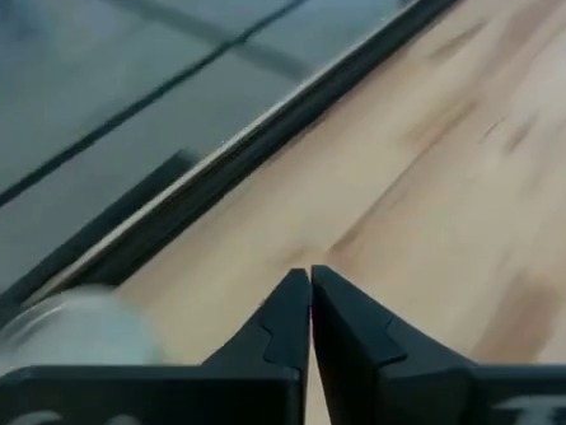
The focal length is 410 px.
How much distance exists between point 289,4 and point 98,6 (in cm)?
124.9

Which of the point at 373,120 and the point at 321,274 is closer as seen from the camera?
the point at 321,274

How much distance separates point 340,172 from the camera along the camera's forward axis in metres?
0.34

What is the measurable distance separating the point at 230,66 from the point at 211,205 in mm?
1755

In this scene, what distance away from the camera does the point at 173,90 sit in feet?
6.16

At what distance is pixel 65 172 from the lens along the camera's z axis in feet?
5.37

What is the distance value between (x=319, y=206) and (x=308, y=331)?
251mm

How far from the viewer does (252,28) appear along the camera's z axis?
213.4cm

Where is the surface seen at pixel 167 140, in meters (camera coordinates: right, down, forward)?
(-0.472, -0.293, 1.663)

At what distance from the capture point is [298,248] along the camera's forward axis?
0.993 feet

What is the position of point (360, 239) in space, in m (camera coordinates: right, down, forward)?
(0.055, 0.020, 0.299)

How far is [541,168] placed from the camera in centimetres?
31.4

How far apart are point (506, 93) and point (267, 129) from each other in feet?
0.70

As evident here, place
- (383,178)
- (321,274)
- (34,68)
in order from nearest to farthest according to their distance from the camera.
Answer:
1. (321,274)
2. (383,178)
3. (34,68)

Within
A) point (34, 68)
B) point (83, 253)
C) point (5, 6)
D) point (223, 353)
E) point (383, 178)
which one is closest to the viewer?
point (223, 353)

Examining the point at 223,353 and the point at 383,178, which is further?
the point at 383,178

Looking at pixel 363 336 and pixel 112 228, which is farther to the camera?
pixel 112 228

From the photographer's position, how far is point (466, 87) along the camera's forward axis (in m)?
0.38

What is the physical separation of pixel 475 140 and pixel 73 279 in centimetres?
32.8

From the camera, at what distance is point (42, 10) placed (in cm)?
255.7

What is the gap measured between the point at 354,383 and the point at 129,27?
8.748 feet

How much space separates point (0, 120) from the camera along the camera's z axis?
1.92 meters

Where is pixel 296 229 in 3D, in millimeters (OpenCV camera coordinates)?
(10, 13, 312)
